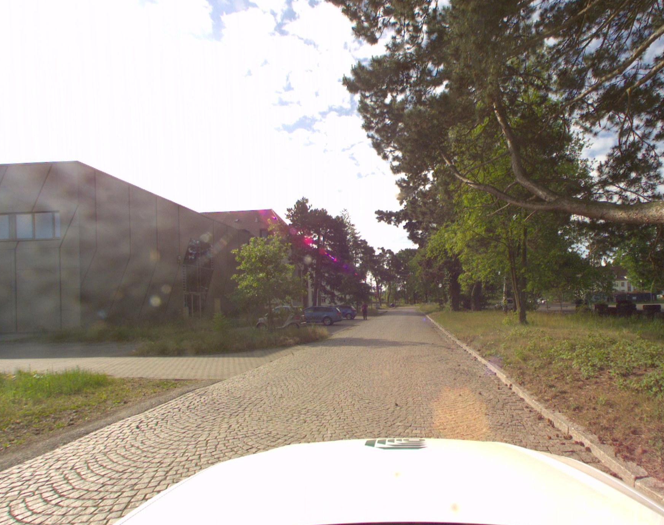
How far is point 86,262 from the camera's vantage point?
81.4 ft

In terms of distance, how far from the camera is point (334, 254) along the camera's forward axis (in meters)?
56.8

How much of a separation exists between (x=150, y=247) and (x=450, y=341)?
2446cm

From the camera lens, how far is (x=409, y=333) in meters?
17.4

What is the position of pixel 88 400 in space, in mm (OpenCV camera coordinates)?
(-4172, 2416, 7009)

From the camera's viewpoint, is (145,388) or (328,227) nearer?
(145,388)

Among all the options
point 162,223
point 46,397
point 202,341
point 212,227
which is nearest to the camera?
point 46,397

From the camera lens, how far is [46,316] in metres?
24.4

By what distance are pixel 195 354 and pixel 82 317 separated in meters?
15.1

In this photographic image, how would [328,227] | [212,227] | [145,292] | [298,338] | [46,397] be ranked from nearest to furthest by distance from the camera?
[46,397]
[298,338]
[145,292]
[212,227]
[328,227]

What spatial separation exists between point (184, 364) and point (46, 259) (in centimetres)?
1879

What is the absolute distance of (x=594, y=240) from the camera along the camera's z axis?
1336 cm

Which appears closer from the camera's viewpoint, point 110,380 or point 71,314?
point 110,380

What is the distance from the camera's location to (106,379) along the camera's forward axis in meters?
8.41

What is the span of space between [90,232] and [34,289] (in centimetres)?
448

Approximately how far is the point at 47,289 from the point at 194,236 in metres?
12.7

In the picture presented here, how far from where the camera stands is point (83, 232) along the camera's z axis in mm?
24757

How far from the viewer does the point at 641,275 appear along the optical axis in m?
11.8

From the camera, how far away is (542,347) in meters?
8.47

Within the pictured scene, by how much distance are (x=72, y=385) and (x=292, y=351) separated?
5.85 m

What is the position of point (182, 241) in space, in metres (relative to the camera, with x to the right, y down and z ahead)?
(-12.29, -1.55, 34.16)

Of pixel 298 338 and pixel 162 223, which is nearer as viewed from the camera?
pixel 298 338

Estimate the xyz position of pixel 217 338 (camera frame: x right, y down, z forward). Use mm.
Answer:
(-3931, 2739, 13722)
